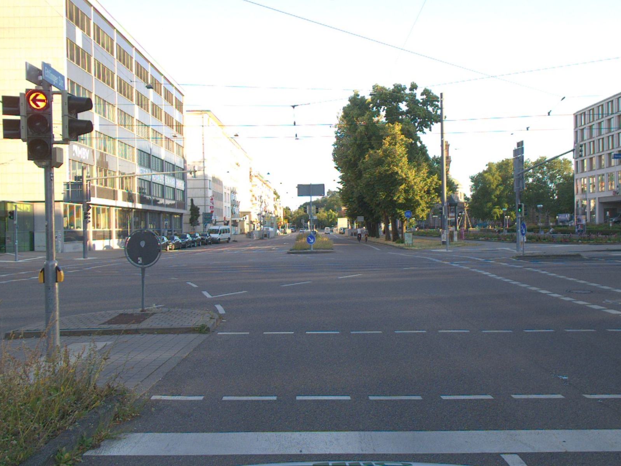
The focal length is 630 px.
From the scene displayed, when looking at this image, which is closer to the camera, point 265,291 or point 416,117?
point 265,291

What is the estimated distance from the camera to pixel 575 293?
14893mm

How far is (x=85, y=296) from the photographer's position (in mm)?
16198

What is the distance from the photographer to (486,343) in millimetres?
8818

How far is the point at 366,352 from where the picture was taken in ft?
27.0

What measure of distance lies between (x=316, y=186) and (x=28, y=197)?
24.9 meters

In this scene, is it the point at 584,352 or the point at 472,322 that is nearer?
the point at 584,352

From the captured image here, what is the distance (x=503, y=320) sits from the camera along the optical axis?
11.1 m

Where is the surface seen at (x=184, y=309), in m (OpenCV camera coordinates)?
(-2.36, 1.38, 11.90)

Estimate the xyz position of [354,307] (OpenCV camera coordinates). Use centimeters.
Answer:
(89, 145, 1276)

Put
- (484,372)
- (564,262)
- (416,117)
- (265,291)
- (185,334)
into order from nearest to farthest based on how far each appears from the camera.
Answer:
(484,372) → (185,334) → (265,291) → (564,262) → (416,117)

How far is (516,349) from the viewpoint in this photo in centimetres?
830

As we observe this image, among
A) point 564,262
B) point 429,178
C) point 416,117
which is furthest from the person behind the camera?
point 416,117

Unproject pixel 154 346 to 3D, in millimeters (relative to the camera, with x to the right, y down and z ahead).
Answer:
(-2137, 1488, 8685)

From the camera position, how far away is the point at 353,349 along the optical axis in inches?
332

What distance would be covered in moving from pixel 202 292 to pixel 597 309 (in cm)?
924

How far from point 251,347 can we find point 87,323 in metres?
3.45

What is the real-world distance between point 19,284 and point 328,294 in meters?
10.8

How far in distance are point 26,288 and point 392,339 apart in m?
13.5

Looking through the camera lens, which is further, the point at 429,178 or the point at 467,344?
the point at 429,178

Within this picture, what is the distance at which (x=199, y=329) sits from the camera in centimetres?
978

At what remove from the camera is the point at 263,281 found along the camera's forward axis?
60.6ft

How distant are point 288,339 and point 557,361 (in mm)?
3700
